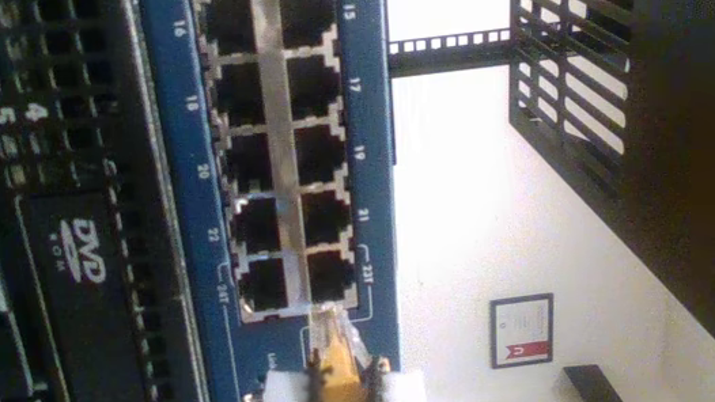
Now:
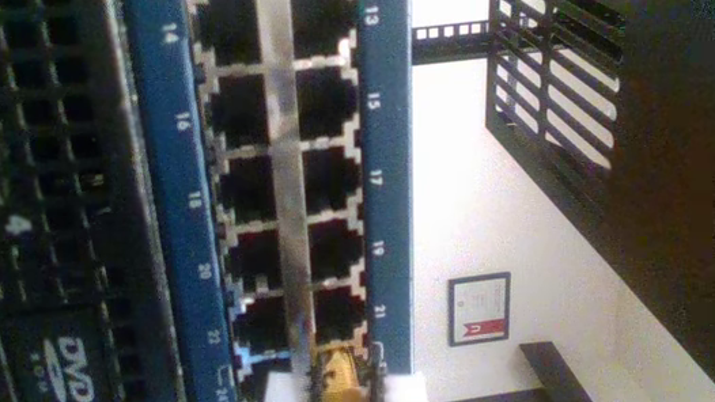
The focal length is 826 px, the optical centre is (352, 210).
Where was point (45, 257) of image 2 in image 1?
[60, 142]
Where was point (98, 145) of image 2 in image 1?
[103, 41]
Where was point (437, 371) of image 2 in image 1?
[479, 393]
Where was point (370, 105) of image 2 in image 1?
[346, 15]
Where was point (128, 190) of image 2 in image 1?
[131, 83]
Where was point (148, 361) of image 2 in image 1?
[152, 246]
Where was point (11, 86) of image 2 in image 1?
out of view
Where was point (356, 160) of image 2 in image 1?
[336, 69]
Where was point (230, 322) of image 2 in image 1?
[227, 222]
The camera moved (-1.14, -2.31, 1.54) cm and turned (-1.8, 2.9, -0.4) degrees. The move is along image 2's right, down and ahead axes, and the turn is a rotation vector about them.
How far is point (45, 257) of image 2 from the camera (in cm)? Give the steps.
In image 1: (60, 142)
Lens distortion: small
Without the rotation = (60, 142) rotated by (1.8, -2.9, 0.4) degrees = (12, 112)
Disparity in y = 112 - 257 = -145 px
Pixels from centre = 112 - 210 = -98 px
Depth = (focal length * move down - pixels from centre * move ahead) / disparity = (826 * (-2.31) - (-98) * 1.54) / (-145) = (-1908.06 - (-150.92)) / (-145) = -1757.14 / (-145) = 12.1 cm
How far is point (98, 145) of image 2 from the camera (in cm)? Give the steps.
In image 1: (103, 41)
Lens distortion: small
Without the rotation = (103, 41) rotated by (1.8, -2.9, 0.4) degrees = (56, 9)
Disparity in y = 9 - 145 = -136 px
Pixels from centre = 9 - 210 = -201 px
Depth = (focal length * move down - pixels from centre * move ahead) / disparity = (826 * (-2.31) - (-201) * 1.54) / (-136) = (-1908.06 - (-309.54)) / (-136) = -1598.52 / (-136) = 11.8 cm
